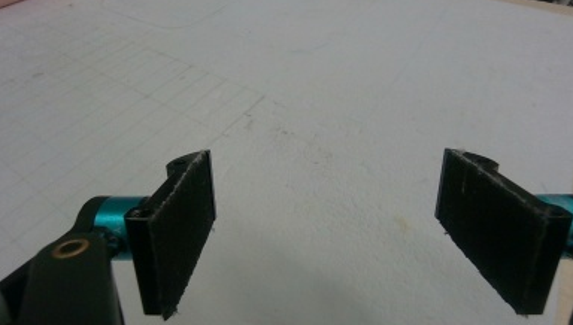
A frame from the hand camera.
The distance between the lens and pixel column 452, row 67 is 26 centimetres.
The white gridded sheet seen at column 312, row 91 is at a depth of 24 centimetres.
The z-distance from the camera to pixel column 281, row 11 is 34 centimetres.
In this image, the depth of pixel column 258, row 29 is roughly 31 centimetres.
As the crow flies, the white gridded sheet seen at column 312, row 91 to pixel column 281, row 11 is 14 centimetres.
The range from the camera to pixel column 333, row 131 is 21 centimetres.
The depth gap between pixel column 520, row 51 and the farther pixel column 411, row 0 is 7 centimetres.
